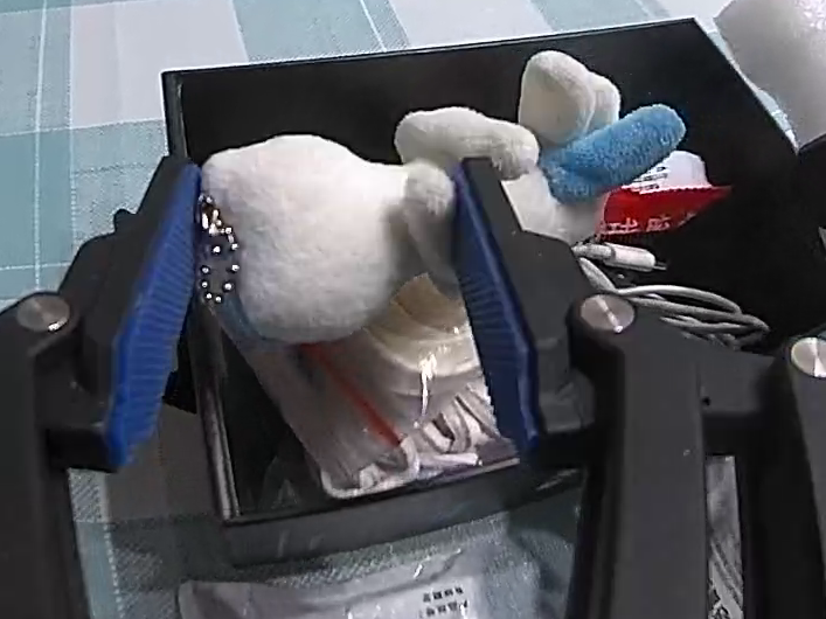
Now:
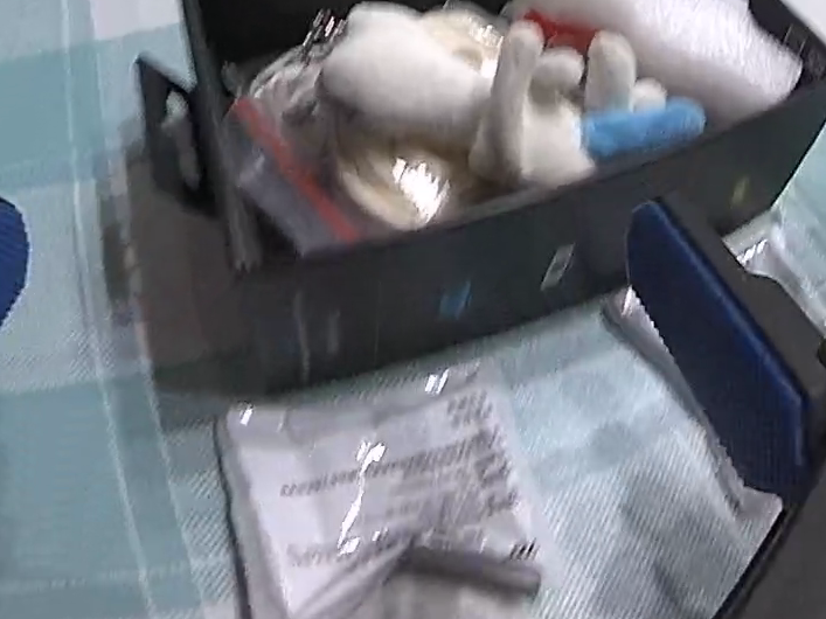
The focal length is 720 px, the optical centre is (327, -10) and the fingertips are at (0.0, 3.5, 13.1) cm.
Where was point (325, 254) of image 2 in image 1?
[309, 508]
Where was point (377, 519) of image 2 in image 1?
out of view
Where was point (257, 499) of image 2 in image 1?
out of view
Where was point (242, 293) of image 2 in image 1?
[222, 533]
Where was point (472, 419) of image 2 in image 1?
[447, 610]
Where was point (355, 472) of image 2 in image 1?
out of view
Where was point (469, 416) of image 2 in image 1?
[444, 606]
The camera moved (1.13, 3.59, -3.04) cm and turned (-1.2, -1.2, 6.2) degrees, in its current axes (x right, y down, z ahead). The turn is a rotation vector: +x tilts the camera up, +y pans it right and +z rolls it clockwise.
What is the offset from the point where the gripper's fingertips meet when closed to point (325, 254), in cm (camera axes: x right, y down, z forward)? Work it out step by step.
Same point in image 1: (309, 508)
Lens distortion: too large to triangulate
Depth ≈ 13.4 cm
Right of the camera ≈ 0.0 cm
Down from the camera ≈ 5.2 cm
From the fingertips = (right, down, depth) - fingertips = (0.0, 5.2, 13.4) - (0.0, 3.5, 13.1) = (0.0, 1.7, 0.3) cm
Would the fingertips close on that exact spot? maybe
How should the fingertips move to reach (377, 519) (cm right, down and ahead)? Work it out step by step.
Same point in image 1: out of view, so can't triangulate
Depth ≈ 13.7 cm
Right of the camera ≈ 1.2 cm
Down from the camera ≈ 12.6 cm
From the fingertips = (right, down, depth) - fingertips = (1.2, 12.6, 13.7) - (0.0, 3.5, 13.1) = (1.2, 9.1, 0.6) cm
Would the fingertips close on that exact spot? no
